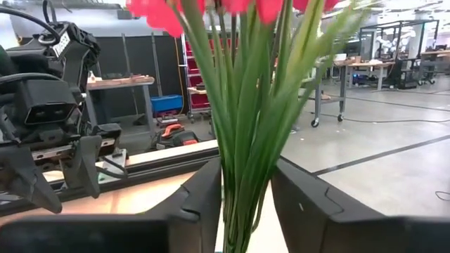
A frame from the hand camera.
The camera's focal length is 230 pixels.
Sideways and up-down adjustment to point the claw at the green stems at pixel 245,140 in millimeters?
left: 3 mm; up: 19 mm
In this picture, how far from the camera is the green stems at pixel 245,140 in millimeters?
91 mm
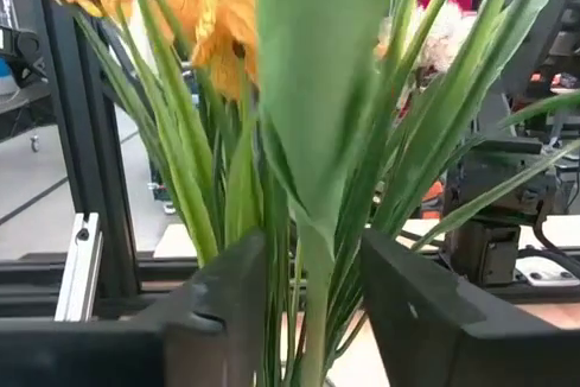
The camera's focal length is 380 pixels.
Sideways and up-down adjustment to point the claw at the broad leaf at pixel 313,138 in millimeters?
left: 3 mm; up: 32 mm
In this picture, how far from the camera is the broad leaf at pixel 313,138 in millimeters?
90 mm
